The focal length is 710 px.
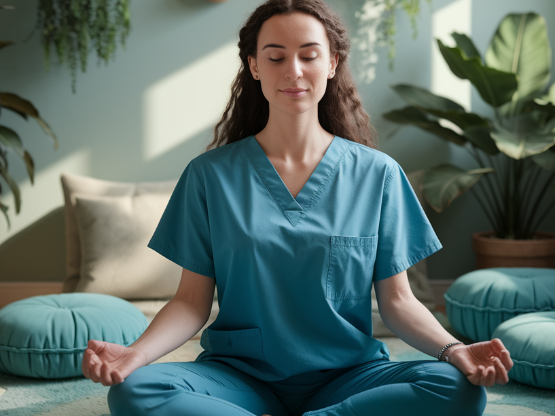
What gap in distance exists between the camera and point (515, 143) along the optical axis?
268 centimetres

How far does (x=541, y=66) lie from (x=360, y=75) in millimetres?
774

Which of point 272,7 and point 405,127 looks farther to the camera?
point 405,127

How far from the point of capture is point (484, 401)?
1437 mm

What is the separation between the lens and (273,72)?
61.3 inches

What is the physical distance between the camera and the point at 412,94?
3.01m

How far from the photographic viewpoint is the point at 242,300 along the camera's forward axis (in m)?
1.56

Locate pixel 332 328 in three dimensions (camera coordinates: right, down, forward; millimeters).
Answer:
(122, 268, 1566)

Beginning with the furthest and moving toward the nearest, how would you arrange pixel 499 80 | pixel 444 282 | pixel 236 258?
pixel 444 282
pixel 499 80
pixel 236 258

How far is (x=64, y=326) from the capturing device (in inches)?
86.8

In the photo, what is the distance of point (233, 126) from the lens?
177 centimetres

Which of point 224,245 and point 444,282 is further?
point 444,282

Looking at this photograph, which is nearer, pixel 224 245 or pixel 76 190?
pixel 224 245

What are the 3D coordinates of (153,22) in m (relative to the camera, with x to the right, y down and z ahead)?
(-0.55, -0.83, 3.16)

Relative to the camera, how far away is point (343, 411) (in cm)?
144

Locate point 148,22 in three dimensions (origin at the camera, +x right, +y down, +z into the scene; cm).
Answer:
(-57, -83, 316)

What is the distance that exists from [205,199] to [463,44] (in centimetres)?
177

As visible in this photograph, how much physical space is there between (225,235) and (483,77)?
1.67 meters

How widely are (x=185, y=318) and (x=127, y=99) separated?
6.05ft

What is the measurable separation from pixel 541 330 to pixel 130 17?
215 cm

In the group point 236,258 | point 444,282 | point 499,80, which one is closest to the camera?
point 236,258

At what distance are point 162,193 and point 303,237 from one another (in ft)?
5.15

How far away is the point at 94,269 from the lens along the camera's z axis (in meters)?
2.88
